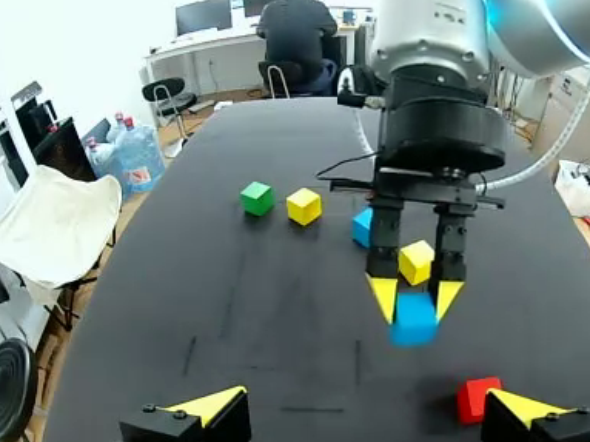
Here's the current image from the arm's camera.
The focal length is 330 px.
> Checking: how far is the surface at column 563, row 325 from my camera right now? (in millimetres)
243 mm
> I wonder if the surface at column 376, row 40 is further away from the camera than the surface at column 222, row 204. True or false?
False
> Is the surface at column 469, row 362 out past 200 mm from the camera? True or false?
True
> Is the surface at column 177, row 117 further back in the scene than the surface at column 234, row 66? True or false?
False
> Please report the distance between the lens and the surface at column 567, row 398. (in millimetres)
186 mm
